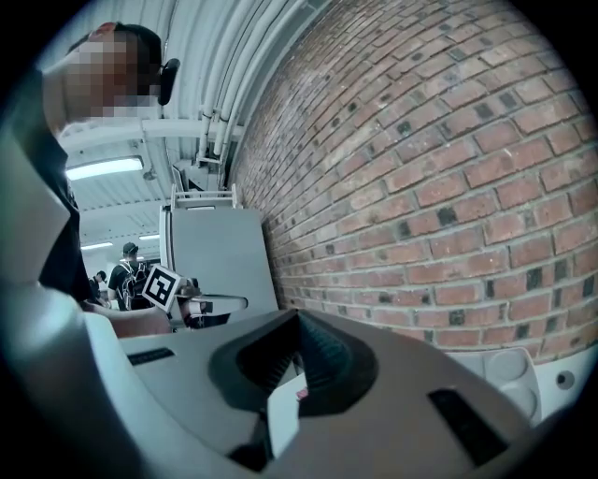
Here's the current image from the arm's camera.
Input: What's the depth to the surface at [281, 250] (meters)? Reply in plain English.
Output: Along the camera's viewing axis, the surface at [281, 250] is 0.799 meters out.
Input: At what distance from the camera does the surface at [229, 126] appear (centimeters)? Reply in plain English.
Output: The range from the camera to the surface at [229, 126] is 106.4 centimeters.
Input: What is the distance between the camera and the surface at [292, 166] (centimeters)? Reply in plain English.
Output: The camera sees the surface at [292, 166] at a depth of 63.6 centimeters.
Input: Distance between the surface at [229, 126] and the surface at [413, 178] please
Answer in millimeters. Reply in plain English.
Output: A straight line from the surface at [229, 126] to the surface at [413, 178] would be 1553 millimeters long.
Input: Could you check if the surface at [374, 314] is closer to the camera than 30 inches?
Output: yes
